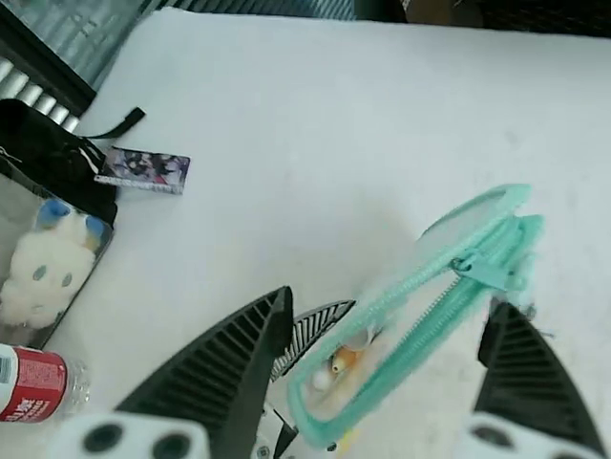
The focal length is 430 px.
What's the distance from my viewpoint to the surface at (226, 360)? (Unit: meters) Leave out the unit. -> 0.100
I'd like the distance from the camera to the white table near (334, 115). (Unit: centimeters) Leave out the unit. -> 47.9
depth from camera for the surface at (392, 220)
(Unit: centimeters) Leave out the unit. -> 40.4
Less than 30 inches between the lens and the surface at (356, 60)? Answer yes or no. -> yes
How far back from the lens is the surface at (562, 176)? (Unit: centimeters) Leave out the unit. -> 36.6
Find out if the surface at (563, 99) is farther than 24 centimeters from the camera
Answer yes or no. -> yes
